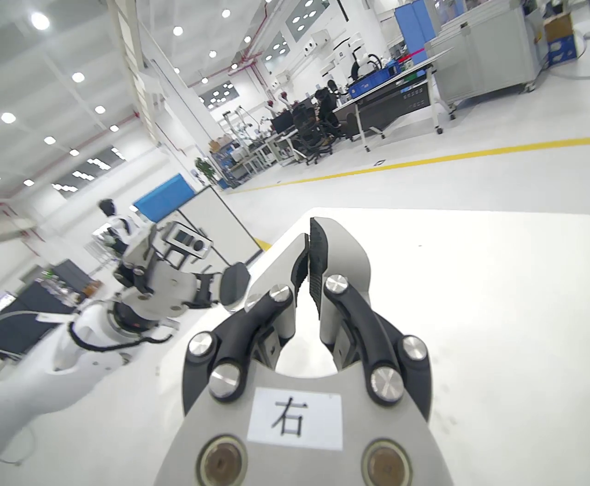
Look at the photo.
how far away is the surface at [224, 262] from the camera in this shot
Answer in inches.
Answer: 87.3
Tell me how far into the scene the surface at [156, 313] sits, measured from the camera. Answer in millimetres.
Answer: 292
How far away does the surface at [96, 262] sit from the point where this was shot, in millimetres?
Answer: 5717
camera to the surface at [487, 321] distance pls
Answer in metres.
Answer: 0.232
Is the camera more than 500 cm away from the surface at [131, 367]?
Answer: no
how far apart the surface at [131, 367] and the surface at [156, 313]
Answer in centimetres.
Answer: 293.1
